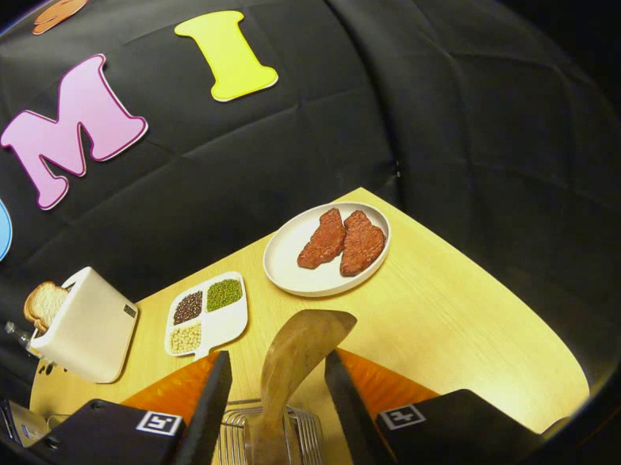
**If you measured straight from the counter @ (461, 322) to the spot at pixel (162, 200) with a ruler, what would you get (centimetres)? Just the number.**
59.6

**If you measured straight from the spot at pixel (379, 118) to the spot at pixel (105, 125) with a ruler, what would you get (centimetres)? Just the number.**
71.0

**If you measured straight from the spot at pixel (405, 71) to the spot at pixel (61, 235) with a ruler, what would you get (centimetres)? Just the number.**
100.7

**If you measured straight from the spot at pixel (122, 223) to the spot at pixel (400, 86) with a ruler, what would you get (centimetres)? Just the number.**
81.5

